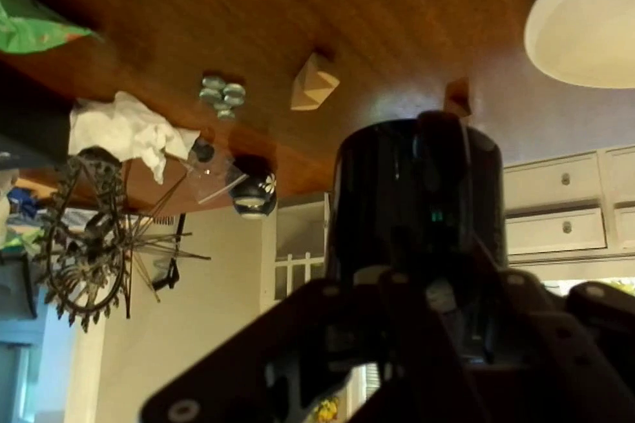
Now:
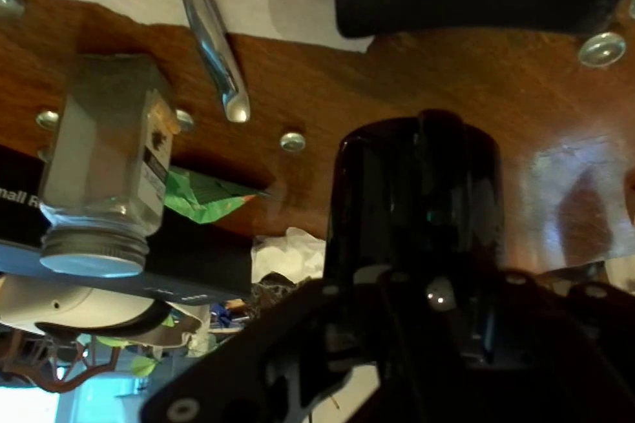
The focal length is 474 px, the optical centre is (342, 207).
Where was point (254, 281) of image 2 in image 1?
[72, 152]
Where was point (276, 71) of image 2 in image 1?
out of view
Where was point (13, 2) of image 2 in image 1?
out of view
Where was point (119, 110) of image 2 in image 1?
out of view
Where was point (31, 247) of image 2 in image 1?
out of view
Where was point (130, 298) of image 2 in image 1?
out of view
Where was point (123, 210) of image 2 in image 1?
out of view
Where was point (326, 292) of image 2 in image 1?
on the gripper
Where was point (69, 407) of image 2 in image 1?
out of view
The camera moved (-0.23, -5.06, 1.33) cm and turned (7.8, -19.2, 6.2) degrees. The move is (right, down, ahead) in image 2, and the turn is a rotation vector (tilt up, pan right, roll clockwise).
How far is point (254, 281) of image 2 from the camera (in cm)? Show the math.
In image 1: (72, 152)
Lens distortion: small
Corrected for the turn = (72, 152) rotated by (-7.8, 19.2, -6.2) degrees = (254, 238)
Shift in y = 238 - 281 = -43 px
Pixels from centre = 238 - 207 = 31 px
Depth = (focal length * move down - pixels from centre * move ahead) / shift = (474 * (-5.06) - 31 * 1.33) / (-43) = (-2398.44 - 41.23) / (-43) = -2439.67 / (-43) = 56.7 cm
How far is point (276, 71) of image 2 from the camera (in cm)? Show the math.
In image 1: out of view, so can't triangulate
Depth ≈ 25.0 cm
